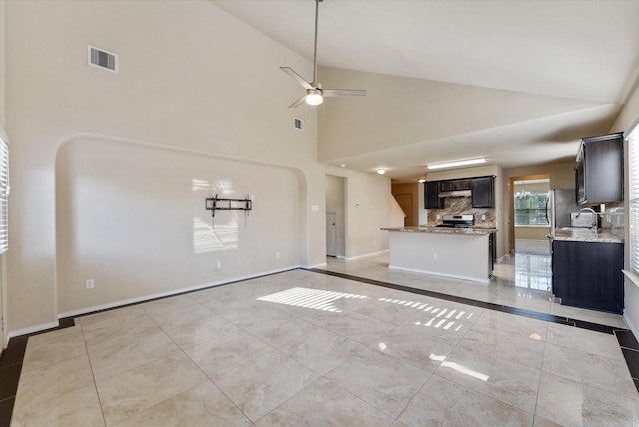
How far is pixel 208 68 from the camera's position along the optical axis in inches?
173

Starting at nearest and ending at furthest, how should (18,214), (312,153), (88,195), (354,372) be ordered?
1. (354,372)
2. (18,214)
3. (88,195)
4. (312,153)

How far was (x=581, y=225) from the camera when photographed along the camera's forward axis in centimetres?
560

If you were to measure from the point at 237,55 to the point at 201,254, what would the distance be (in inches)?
141

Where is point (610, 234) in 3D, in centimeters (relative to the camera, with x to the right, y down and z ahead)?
(413, 30, 380)

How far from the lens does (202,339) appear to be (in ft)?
8.90

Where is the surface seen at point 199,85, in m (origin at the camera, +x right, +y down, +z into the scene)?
(-1.92, -2.04, 4.27)

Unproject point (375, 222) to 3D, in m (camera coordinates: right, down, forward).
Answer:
(1.71, 0.27, 8.12)

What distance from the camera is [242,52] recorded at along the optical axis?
4.89 m

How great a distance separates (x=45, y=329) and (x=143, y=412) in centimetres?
231

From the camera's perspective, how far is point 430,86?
4.21 m

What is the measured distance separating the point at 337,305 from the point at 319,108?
453 centimetres

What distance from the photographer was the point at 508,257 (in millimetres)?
7188

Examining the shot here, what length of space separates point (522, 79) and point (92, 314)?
590cm

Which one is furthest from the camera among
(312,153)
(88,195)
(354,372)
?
(312,153)

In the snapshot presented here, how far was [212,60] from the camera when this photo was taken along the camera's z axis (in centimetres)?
446

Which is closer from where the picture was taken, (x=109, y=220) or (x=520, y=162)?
(x=109, y=220)

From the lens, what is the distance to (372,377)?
80.8 inches

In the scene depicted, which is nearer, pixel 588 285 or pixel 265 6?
pixel 588 285

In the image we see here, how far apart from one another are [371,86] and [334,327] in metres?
4.29

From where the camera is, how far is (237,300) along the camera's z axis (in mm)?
3924

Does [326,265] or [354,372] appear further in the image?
[326,265]

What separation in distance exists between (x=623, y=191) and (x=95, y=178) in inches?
253
